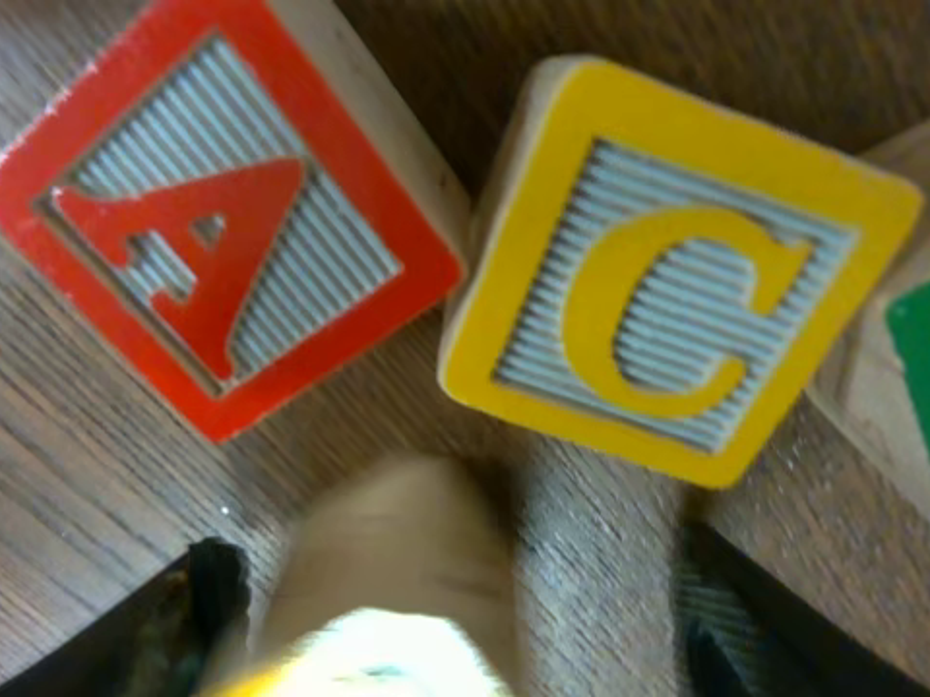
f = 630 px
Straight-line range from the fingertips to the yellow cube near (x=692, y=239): 7 cm.
